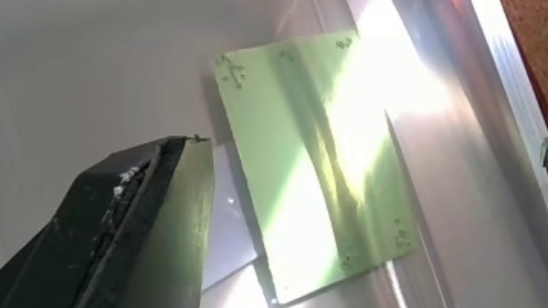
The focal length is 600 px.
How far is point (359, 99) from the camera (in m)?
0.193
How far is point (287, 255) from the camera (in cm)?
17.9
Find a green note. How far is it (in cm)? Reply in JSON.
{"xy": [313, 171], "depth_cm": 18.6}
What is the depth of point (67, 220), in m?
0.069
